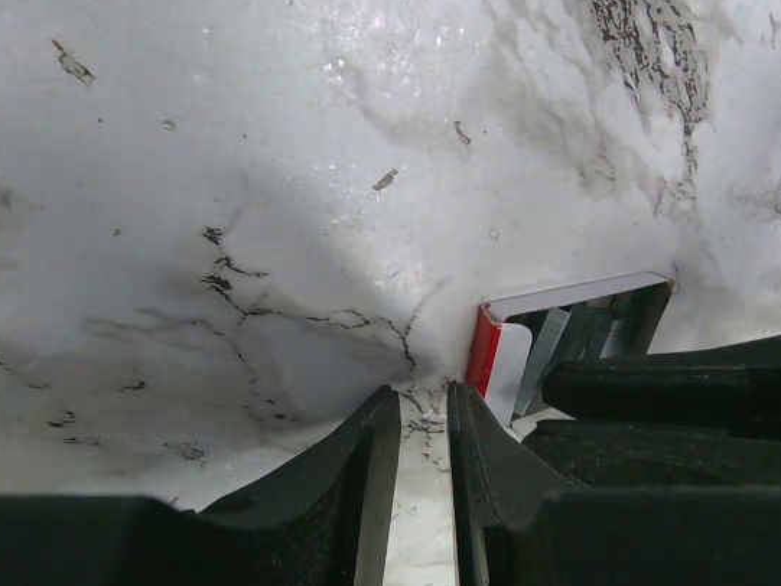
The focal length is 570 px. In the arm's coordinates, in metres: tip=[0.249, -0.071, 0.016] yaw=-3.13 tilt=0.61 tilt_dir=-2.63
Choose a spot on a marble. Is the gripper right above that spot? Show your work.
Marble: at (263, 181)
Where the gripper would land: (412, 383)
Gap right in the image: about -0.029 m
Gap up in the image: about 0.062 m
Image right, in the arm's axes = (cos(yaw), sin(yaw)) = (cos(-3.13), sin(-3.13)) = (-1.000, -0.012)
Image up, in the arm's axes = (-sin(yaw), cos(yaw)) = (0.012, -1.000)
Move = gap right * image right + gap up * image up = -0.029 * (-1.000, -0.012) + 0.062 * (0.012, -1.000) = (0.030, -0.062) m
New position = tip + move = (0.249, -0.071) + (0.030, -0.062) = (0.279, -0.133) m
Distance to move = sqrt(0.030^2 + (-0.062)^2) = 0.069 m
Lined up (within 0.02 m)? 0.069 >= 0.02, so no
